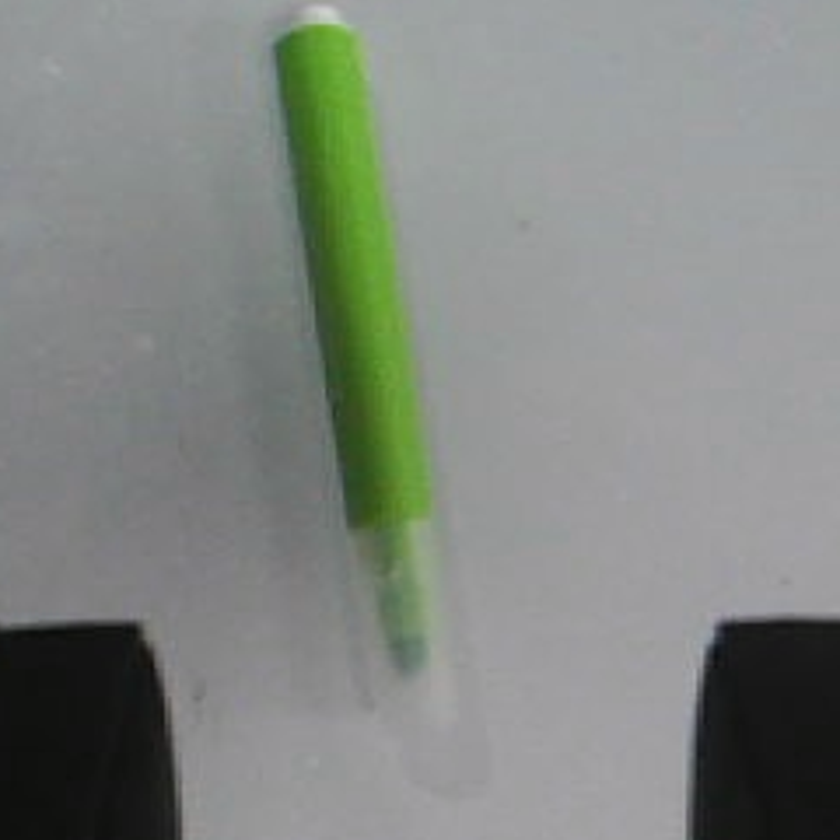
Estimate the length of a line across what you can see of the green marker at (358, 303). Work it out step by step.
Physical size ≈ 13.0 cm
Endpoints: (312, 7), (418, 681)
Size in pixels = √((418 - 312)² + (681 - 7)²) = 682 px
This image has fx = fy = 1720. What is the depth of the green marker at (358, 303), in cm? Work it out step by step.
Depth = focal length × physical size / size in pixels = 1720 × 13.0 / 682 = 32.8 cm
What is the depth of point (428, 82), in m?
0.337
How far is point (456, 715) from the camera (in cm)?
30.8
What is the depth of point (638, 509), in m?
0.320
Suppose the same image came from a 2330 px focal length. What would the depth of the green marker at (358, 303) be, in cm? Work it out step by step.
Depth = focal length × physical size / size in pixels = 2330 × 13.0 / 682 = 44.4 cm
